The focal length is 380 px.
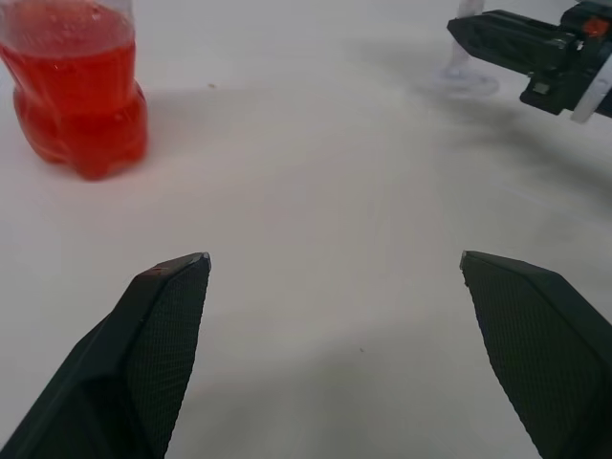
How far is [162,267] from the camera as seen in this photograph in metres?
0.087

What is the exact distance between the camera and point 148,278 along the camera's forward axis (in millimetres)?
77

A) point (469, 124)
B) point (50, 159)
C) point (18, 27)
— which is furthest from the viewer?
point (469, 124)

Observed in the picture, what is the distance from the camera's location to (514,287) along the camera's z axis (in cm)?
7.9

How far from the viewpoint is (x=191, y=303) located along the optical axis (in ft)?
0.292

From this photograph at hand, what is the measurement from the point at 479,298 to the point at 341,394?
0.237 feet

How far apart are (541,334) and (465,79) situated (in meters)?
0.366

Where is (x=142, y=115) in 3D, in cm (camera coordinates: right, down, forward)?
(-9.4, -6.8, 21.7)

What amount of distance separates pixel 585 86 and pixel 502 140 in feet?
0.249

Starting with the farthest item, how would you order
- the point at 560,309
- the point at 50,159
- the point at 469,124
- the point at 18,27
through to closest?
the point at 469,124 > the point at 50,159 > the point at 18,27 > the point at 560,309

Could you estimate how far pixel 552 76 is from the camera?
0.249 m

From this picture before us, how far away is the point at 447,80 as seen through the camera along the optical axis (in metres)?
0.365

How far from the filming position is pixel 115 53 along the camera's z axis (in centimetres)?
17.7

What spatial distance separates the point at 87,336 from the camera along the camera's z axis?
0.065m

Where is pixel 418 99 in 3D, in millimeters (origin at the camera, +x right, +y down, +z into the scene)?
(101, -117, 332)

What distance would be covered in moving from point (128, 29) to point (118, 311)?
0.173m

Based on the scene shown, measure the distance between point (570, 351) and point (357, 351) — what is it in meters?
0.101

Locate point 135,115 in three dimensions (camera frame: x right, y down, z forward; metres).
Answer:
(-0.095, -0.065, 0.208)

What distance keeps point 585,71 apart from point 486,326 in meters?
0.233

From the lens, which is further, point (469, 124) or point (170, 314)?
point (469, 124)

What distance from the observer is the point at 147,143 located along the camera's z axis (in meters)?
0.241

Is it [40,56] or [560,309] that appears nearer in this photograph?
[560,309]

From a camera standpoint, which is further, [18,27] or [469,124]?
[469,124]
